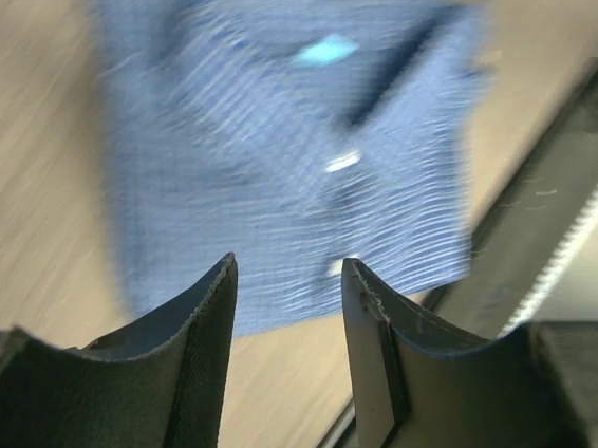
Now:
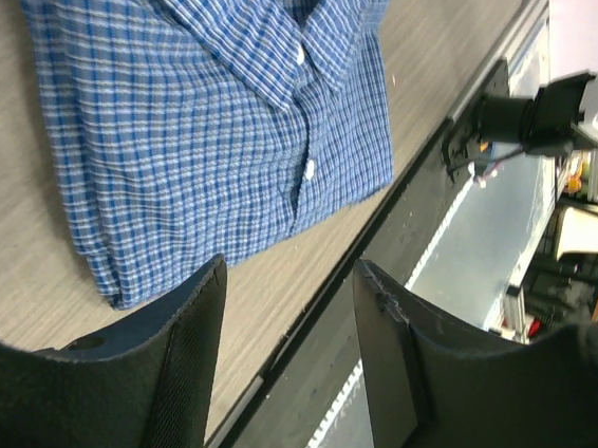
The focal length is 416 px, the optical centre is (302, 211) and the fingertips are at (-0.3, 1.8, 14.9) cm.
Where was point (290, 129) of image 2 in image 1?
[329, 228]
